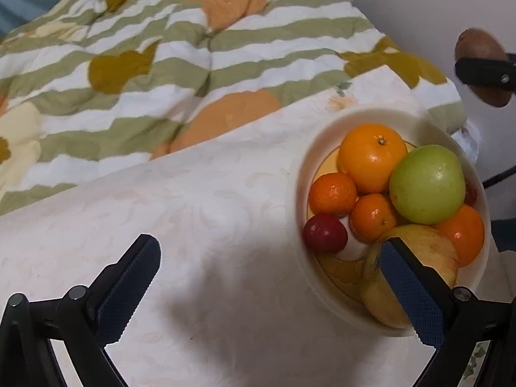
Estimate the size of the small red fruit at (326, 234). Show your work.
Actual size ≈ 3.2 cm
Edges: (301, 234), (348, 234)
Size in the image = 348 - 301 = 47 px
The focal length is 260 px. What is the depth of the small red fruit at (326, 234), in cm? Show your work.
Distance from the camera = focal length × actual size / size in the image = 260 × 3.2 / 47 = 17.7 cm
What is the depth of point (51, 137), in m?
0.41
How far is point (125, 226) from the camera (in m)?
0.19
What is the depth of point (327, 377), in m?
0.15
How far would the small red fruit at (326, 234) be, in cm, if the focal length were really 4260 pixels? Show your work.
Distance from the camera = focal length × actual size / size in the image = 4260 × 3.2 / 47 = 290.0 cm
